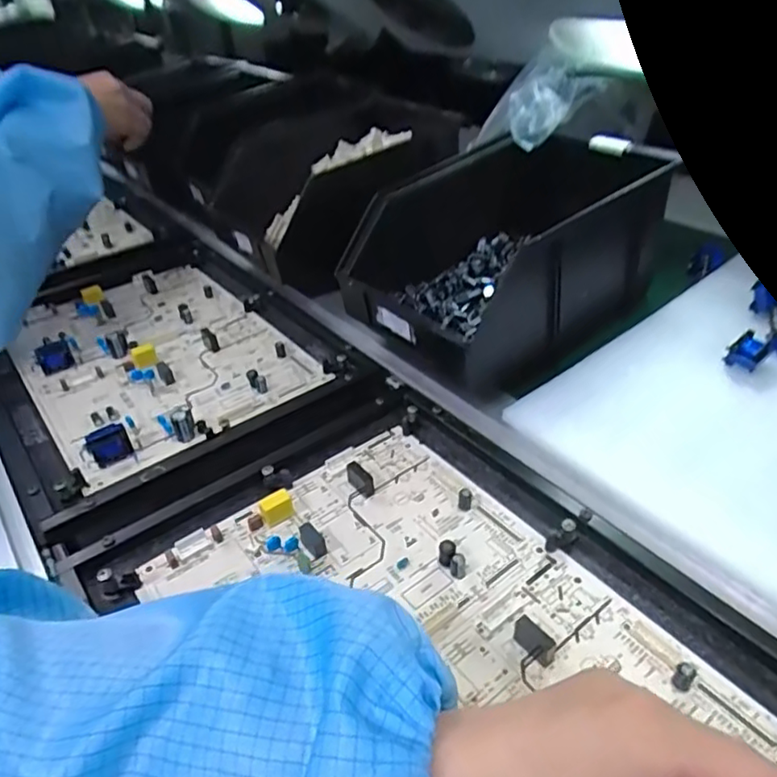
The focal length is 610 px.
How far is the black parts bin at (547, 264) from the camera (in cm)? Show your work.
Edges: (339, 262), (653, 262)
True size ≈ 25.3 cm
Apparent size = 653 - 339 = 314 px
Depth = focal length × true size / apparent size = 610 × 25.3 / 314 = 49.1 cm
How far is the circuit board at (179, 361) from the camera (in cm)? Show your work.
Edges: (66, 465), (309, 354)
True size ≈ 23.6 cm
Apparent size = √((309 - 66)² + (465 - 354)²) = 267 px
Depth = focal length × true size / apparent size = 610 × 23.6 / 267 = 53.9 cm
